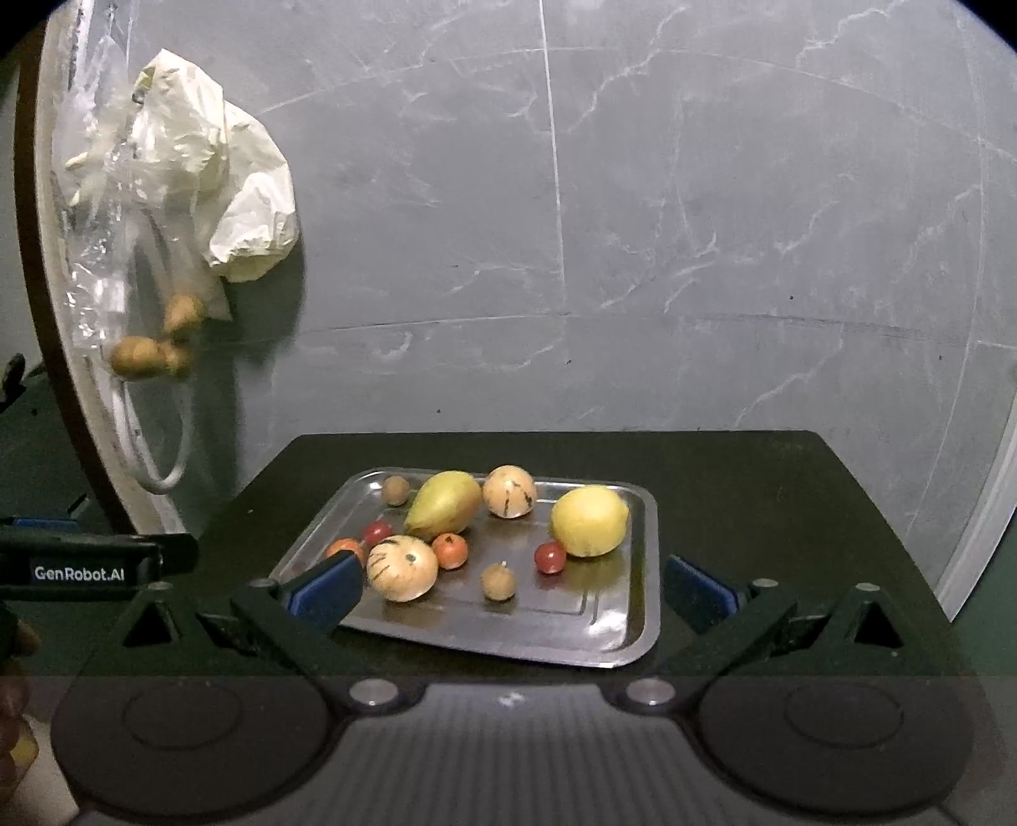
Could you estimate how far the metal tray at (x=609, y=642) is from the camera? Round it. Roughly 30 centimetres.
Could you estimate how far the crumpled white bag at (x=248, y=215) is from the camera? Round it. Roughly 44 centimetres.
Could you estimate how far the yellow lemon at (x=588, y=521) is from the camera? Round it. Roughly 35 centimetres.
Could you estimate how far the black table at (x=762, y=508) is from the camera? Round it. Roughly 41 centimetres.
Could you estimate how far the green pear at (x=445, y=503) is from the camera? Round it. Roughly 39 centimetres.
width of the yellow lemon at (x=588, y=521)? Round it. Roughly 6 centimetres.
